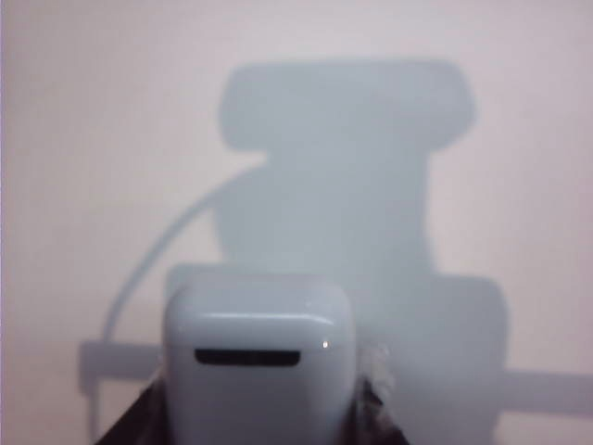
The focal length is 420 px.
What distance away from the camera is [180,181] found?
151 millimetres

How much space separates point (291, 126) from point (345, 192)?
0.097 ft

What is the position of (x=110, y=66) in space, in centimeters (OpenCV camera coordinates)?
(-6.9, -5.6, 15.3)

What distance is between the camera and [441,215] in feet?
0.462

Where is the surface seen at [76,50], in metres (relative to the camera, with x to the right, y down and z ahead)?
(-0.082, -0.062, 0.155)

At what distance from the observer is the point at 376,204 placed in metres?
0.143

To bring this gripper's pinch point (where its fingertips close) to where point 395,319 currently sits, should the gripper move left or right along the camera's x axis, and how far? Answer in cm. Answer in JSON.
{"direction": "right", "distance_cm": 4.1}

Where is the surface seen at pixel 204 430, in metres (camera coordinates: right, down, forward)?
(-0.020, 0.044, 0.089)

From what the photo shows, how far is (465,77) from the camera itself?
139 mm

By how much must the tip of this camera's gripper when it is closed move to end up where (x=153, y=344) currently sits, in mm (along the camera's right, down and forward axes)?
(-45, 8, 58)

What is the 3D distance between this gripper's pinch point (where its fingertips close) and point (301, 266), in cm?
5.6

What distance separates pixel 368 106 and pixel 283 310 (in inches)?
3.29

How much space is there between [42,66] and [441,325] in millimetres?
171

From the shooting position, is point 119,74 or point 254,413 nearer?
point 254,413

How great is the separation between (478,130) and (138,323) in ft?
0.447

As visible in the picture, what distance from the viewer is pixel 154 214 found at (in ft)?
0.502

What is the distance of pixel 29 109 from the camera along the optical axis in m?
0.157

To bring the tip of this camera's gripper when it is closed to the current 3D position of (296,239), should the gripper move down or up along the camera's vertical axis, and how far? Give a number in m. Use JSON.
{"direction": "up", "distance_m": 0.031}

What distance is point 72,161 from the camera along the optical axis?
0.156m

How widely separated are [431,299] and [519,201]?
0.043 meters

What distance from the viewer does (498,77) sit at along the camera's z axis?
13.8 cm

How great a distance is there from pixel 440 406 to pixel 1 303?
0.542 ft

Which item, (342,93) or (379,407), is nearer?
(379,407)

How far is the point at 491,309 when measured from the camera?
0.459ft
